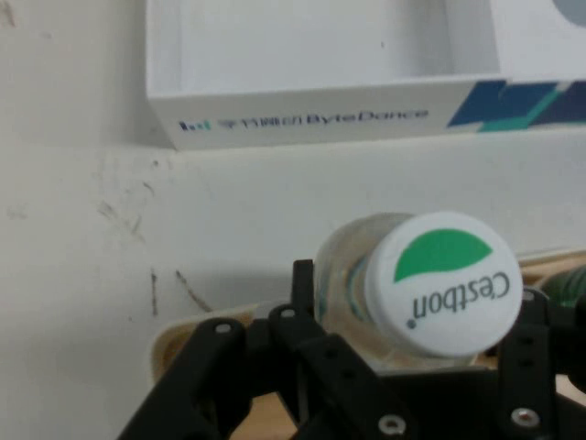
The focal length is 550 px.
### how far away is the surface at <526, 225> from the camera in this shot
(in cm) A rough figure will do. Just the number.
37

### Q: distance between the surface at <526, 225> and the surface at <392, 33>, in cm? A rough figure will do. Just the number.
16

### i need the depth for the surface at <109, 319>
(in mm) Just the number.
349

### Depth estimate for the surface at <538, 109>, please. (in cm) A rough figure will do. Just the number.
35

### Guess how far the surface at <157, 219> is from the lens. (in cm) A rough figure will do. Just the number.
37

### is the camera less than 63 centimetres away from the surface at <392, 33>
Yes

